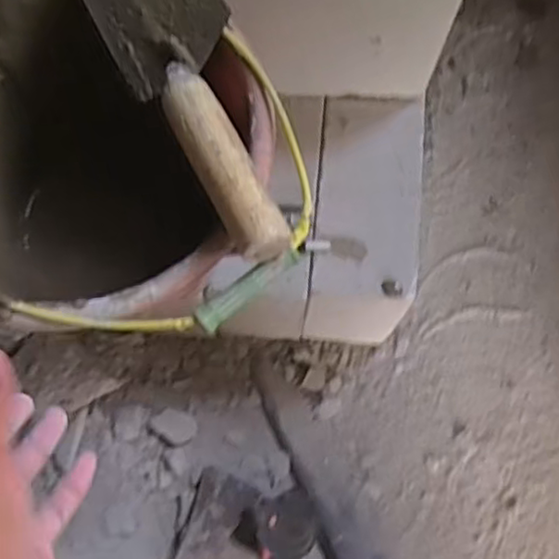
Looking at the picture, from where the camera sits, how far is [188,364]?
78.5cm

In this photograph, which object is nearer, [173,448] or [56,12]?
[56,12]

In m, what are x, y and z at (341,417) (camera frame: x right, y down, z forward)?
(0.073, 0.164, 0.783)

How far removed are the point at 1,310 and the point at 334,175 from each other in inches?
13.95

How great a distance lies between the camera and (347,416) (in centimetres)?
78.3

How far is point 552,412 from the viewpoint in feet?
2.599

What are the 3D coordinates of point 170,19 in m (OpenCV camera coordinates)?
(-0.076, -0.181, 0.474)

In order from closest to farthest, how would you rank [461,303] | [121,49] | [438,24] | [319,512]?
[121,49]
[438,24]
[319,512]
[461,303]

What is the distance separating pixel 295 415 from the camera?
2.546ft

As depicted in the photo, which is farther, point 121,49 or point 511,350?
point 511,350

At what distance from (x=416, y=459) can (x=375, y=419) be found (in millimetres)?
66

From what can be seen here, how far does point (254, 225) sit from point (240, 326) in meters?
0.424

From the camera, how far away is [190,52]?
1.548 ft

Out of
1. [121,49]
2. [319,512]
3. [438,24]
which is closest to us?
[121,49]

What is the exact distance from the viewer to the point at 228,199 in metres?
0.390

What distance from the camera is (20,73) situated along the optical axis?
0.554 metres

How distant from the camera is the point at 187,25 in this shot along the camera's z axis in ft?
1.549

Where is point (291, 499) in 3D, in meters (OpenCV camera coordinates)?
(0.014, 0.245, 0.736)

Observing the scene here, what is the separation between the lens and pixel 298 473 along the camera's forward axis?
75.9 cm

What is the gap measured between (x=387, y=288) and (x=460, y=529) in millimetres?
326

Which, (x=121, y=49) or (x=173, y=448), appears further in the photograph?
(x=173, y=448)

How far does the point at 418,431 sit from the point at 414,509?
0.291 feet

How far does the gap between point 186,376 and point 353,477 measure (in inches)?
8.90
